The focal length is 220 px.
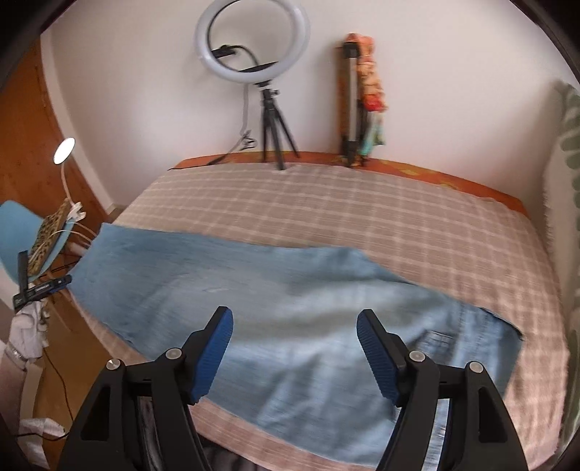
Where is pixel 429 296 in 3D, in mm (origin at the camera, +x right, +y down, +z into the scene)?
(170, 56, 244)

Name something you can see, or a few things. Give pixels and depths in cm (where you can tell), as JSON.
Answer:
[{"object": "blue chair", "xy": [21, 236]}, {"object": "tripod", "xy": [253, 47]}, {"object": "checked pink-beige bedcover", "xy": [363, 209], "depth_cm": 41.5}, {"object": "lamp", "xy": [65, 149]}]

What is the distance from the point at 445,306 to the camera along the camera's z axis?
227mm

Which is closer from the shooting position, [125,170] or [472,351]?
[472,351]

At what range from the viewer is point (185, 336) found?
27.5 cm

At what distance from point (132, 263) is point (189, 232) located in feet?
0.504

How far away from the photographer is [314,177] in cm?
50.7

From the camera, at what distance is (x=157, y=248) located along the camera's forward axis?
0.413 metres

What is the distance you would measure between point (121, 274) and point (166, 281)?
0.159m

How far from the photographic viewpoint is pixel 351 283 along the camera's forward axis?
287 mm

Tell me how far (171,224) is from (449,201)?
0.643 m

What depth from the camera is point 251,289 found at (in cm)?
31.4

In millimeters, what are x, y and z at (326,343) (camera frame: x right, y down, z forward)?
(37, 106, 245)

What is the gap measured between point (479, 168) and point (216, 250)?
2.209 feet

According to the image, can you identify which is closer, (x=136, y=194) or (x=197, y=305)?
(x=197, y=305)

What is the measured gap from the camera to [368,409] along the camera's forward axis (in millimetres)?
180

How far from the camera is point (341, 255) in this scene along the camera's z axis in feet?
1.045

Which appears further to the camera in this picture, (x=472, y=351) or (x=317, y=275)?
(x=317, y=275)
